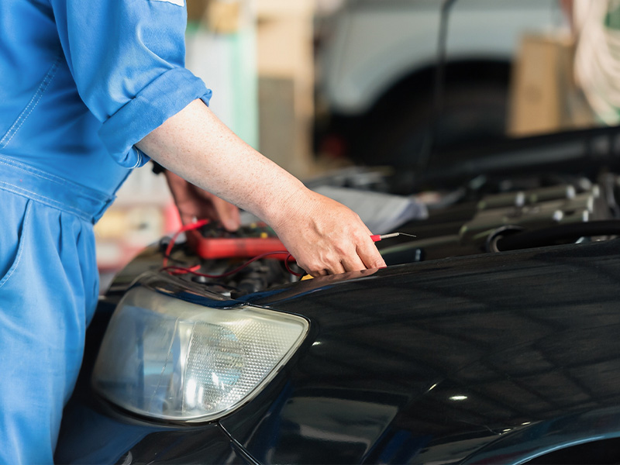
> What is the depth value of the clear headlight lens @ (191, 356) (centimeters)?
111.7 cm
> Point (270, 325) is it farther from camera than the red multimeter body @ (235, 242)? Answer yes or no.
No
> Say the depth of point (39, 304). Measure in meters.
1.165 m
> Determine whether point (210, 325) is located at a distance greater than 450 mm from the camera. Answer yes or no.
Yes
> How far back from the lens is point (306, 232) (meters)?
1.152 m
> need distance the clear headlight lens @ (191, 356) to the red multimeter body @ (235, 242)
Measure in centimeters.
30.5 cm
